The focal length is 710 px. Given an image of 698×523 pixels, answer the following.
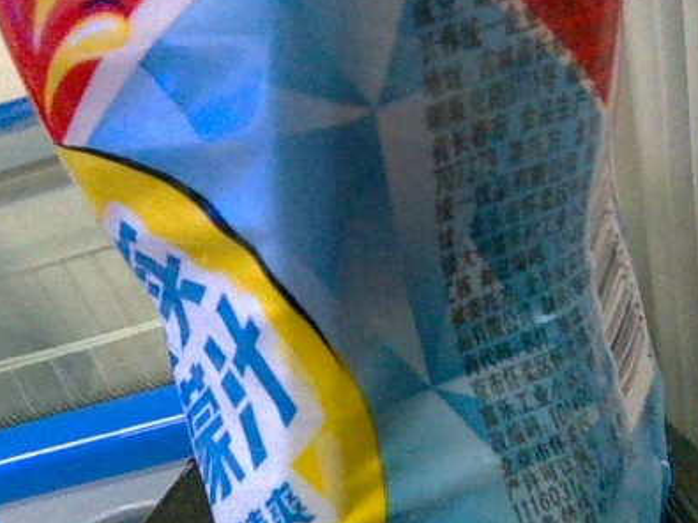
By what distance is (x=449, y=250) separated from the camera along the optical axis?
2.39 inches

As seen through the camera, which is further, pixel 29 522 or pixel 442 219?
pixel 29 522

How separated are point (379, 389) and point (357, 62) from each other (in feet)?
0.089

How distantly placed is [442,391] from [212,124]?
0.030 m

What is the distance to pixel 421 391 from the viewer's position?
61mm

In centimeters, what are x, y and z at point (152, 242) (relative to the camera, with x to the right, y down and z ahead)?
(-1.7, -0.2, 6.3)

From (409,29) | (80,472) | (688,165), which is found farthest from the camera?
(688,165)

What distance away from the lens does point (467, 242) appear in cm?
6.1

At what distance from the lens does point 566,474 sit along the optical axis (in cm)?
6.4

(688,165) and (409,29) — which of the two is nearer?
(409,29)

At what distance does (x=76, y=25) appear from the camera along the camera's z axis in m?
0.057

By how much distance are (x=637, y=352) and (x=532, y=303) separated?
0.67 inches

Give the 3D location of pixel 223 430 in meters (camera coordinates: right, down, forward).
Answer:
(-0.011, 0.015, 0.065)

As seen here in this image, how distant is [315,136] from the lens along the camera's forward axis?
0.056 meters

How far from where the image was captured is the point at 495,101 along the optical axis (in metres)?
0.059

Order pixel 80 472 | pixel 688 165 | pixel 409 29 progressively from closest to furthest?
pixel 409 29, pixel 80 472, pixel 688 165

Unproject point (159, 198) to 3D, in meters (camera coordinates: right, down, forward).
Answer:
(-0.016, -0.005, 0.061)

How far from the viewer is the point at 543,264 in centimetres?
6.3

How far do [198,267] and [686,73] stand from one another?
1.979 ft

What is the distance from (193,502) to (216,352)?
19 mm

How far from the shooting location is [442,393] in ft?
0.202
